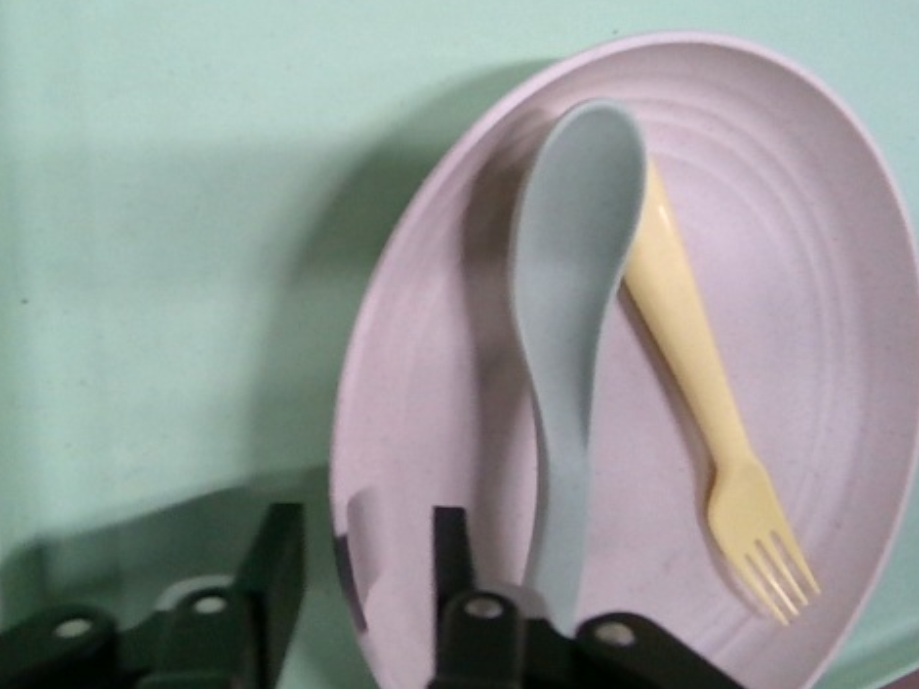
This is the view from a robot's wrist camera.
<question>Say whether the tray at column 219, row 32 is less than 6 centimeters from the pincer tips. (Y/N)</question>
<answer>N.</answer>
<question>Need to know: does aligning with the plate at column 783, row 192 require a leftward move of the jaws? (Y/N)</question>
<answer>N.</answer>
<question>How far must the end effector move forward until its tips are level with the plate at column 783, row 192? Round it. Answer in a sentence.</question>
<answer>To be level with the plate at column 783, row 192, the gripper must still advance 6 centimeters.</answer>
